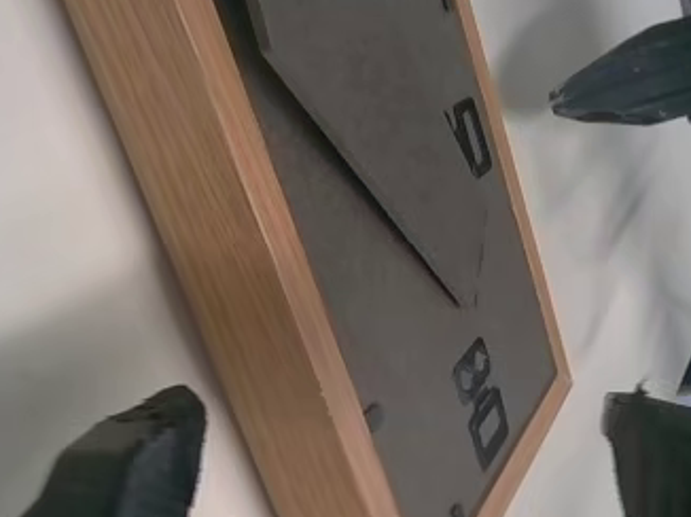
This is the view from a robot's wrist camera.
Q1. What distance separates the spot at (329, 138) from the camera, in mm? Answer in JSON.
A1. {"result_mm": 149}

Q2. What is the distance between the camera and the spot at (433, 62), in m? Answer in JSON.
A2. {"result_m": 0.198}

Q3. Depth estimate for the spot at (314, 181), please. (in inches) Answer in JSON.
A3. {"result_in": 5.7}

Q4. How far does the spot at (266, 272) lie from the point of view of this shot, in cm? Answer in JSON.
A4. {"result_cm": 13.3}

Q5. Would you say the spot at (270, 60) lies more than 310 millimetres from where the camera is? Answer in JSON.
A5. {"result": false}

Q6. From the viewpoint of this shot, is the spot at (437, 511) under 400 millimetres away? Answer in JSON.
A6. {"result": true}

